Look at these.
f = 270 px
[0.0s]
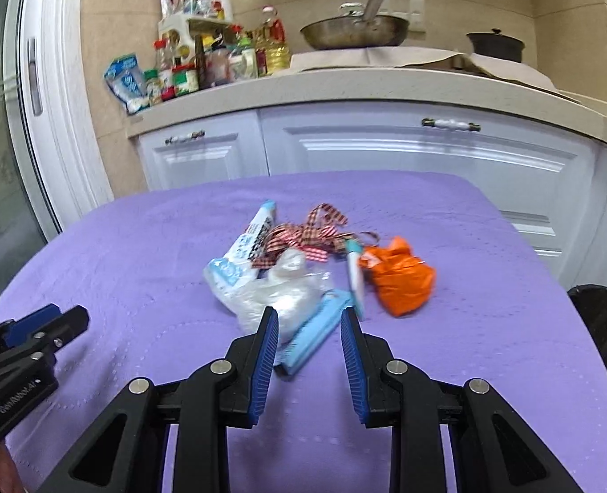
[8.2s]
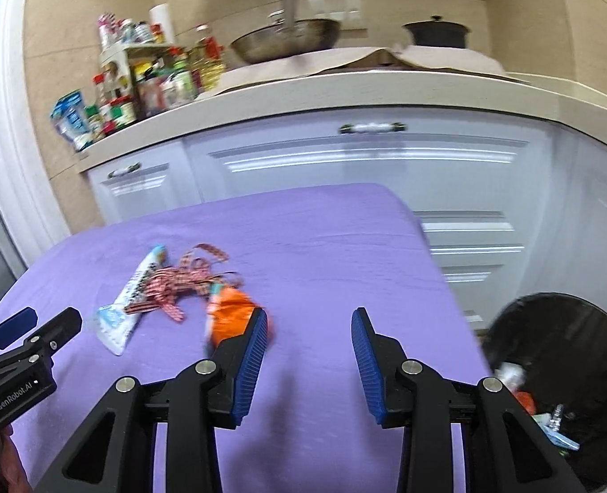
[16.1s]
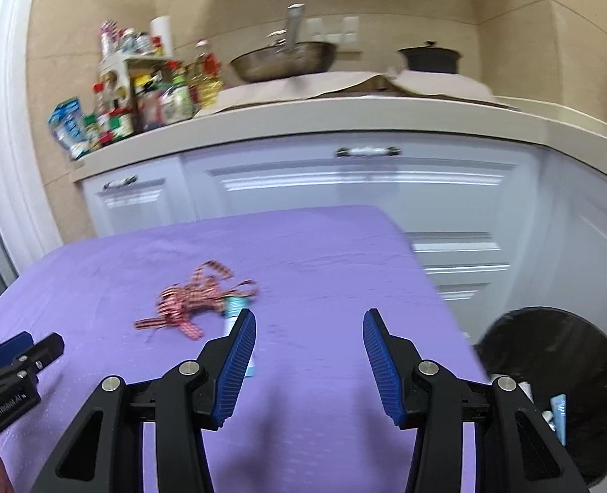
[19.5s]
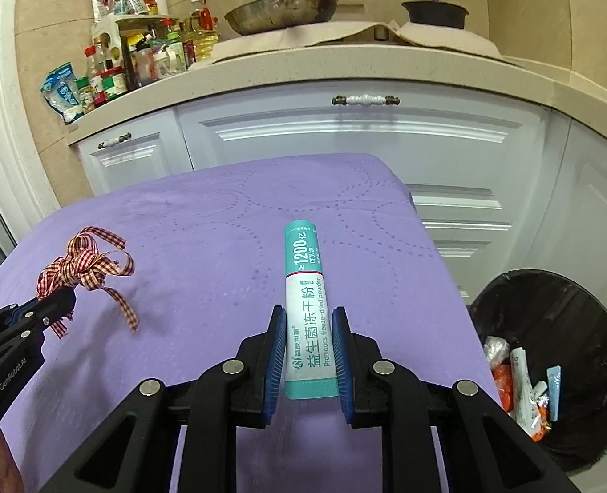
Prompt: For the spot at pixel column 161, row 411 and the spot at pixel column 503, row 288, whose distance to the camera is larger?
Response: the spot at pixel column 503, row 288

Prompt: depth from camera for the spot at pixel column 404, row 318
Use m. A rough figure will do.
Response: ~0.18 m

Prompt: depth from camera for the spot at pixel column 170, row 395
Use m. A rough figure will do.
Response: ~0.07 m

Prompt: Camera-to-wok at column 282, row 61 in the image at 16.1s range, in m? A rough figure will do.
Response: ~0.57 m

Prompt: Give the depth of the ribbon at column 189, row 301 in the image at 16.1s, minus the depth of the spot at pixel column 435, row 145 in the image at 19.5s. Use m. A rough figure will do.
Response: -0.23 m

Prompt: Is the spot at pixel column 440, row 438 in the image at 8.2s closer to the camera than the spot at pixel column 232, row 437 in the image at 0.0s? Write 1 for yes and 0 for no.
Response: 1

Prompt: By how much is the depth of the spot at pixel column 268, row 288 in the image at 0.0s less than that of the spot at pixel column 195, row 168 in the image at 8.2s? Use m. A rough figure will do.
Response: 0.39 m

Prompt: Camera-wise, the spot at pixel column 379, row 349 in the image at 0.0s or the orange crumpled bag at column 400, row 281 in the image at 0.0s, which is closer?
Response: the spot at pixel column 379, row 349 in the image at 0.0s

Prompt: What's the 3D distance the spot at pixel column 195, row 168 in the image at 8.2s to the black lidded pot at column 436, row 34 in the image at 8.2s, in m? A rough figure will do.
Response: ~0.70 m

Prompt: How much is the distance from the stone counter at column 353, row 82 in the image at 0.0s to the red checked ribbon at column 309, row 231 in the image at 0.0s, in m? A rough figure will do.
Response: ~0.36 m

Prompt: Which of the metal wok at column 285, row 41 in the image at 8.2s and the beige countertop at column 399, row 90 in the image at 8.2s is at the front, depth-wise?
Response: the beige countertop

